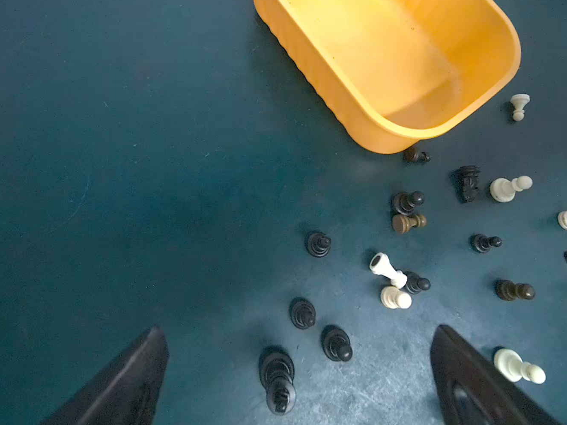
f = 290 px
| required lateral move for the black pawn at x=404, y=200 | right |
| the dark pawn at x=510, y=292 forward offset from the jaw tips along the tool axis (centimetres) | 11 |
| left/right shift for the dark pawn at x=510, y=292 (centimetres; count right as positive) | +17 |
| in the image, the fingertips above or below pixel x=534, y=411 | above |
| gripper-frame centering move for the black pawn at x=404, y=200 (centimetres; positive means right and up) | +9, -3 |
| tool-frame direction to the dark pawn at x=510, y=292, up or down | down |
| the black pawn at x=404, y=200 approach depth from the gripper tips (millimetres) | 151 |
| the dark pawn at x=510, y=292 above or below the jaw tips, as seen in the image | above |
